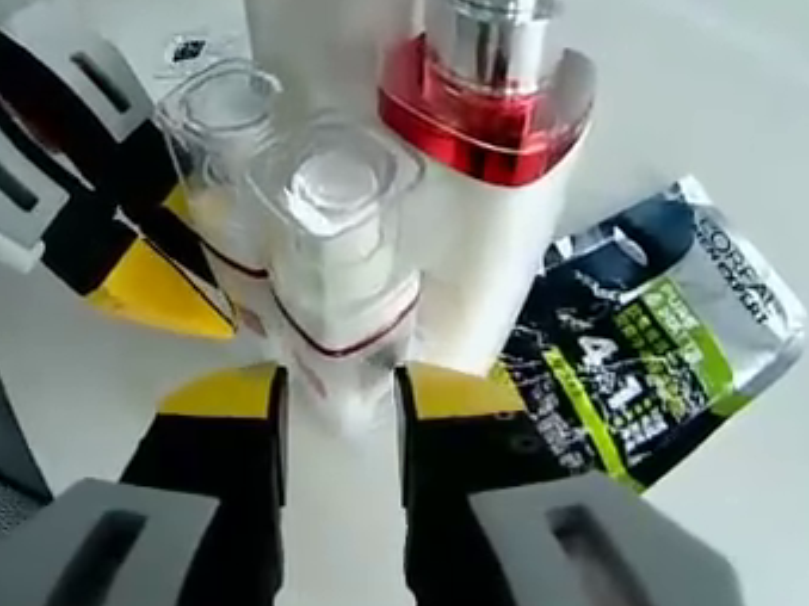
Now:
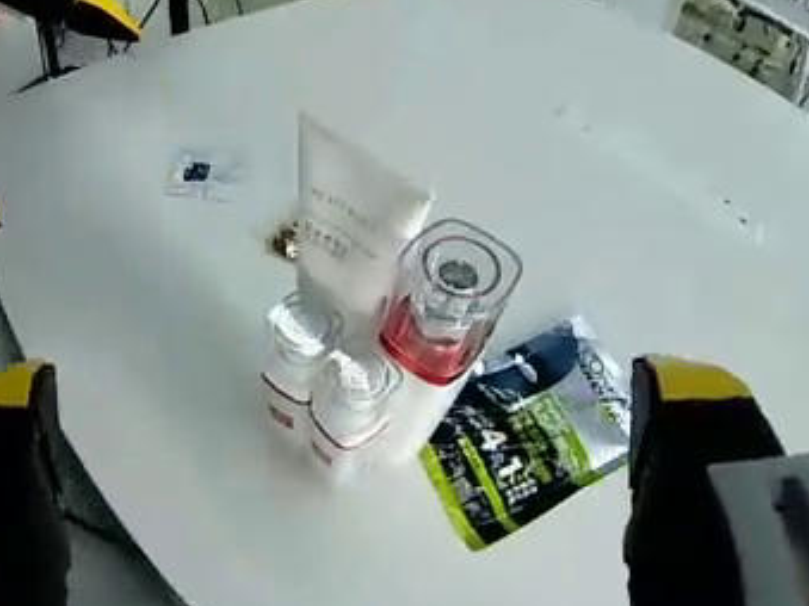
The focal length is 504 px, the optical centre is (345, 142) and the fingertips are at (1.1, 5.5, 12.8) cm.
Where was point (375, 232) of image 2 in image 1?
out of view
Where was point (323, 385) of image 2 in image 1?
[281, 224]
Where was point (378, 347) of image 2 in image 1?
[374, 124]
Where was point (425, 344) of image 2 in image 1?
[465, 97]
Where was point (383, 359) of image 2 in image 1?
[385, 139]
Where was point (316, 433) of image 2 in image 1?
[290, 333]
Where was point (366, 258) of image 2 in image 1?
out of view
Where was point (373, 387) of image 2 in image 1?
[367, 195]
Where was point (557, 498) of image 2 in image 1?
[694, 437]
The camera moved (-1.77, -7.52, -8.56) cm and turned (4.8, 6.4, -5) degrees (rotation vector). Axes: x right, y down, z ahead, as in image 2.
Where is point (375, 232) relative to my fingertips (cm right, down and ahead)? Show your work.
Same point in image 1: out of view, so can't triangulate
Depth by eye ≈ 18.0 cm
Right of the camera = (x − centre x) × depth / focal length = (375 − 345) × 18.0 / 504 = 1.1 cm
Down from the camera = (y − centre y) × depth / focal length = (232 − 142) × 18.0 / 504 = 3.2 cm
From the fingertips = (right, down, depth) − fingertips = (1.1, 3.2, 18.0) − (1.1, 5.5, 12.8) = (0.0, -2.3, 5.2) cm
Would the fingertips close on that exact spot? no
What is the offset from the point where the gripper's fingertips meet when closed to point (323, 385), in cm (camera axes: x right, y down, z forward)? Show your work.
Same point in image 1: (281, 224)
Lens distortion: too large to triangulate
Depth by eye ≈ 17.7 cm
Right of the camera ≈ -0.9 cm
Down from the camera ≈ 9.3 cm
From the fingertips = (right, down, depth) − fingertips = (-0.9, 9.3, 17.7) − (1.1, 5.5, 12.8) = (-2.0, 3.8, 4.9) cm
Would the fingertips close on that exact spot? no
